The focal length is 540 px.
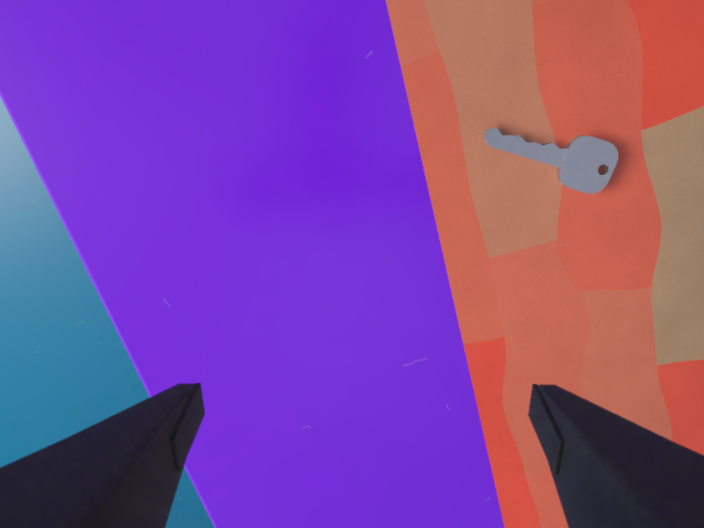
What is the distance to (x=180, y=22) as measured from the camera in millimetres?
183

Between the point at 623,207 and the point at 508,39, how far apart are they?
79mm

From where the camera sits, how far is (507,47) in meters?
0.190

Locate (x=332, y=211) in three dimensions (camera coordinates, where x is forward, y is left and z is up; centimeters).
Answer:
(20.7, 0.7, 2.0)

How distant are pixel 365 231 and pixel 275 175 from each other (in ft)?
0.132

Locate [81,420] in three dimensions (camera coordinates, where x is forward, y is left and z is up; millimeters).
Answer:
(1096, 544, -316)

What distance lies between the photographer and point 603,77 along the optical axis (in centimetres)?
19.5

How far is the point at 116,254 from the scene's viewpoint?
20.9 centimetres

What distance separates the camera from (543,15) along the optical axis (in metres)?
0.187

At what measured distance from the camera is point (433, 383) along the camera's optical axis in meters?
0.235

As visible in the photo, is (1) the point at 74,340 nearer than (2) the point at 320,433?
No

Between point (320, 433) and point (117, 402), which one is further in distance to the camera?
point (117, 402)

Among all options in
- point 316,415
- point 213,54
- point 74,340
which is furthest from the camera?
point 74,340

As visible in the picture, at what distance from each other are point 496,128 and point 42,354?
1.088 meters

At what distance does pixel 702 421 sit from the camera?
247 mm

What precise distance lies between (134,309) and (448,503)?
167 millimetres

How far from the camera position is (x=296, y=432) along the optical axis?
24.0 cm
